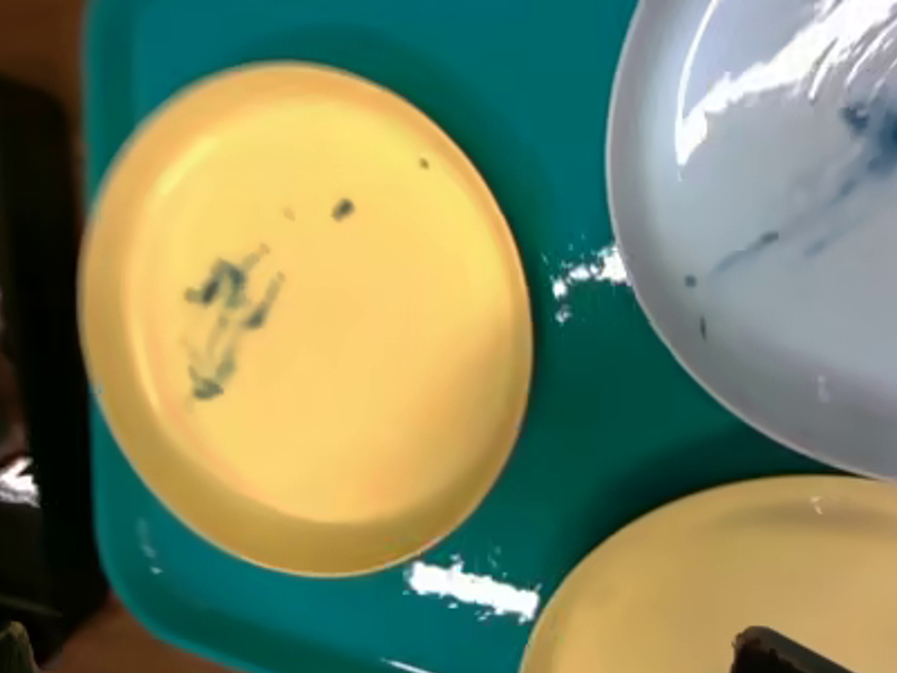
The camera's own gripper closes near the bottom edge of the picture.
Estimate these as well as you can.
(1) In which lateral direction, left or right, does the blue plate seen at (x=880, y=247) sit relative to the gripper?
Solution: Pretty sure it's right.
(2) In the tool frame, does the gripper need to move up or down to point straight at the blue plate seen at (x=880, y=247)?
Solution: Move the gripper up.
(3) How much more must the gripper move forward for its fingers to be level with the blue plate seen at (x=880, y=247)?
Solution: Something like 130 millimeters.
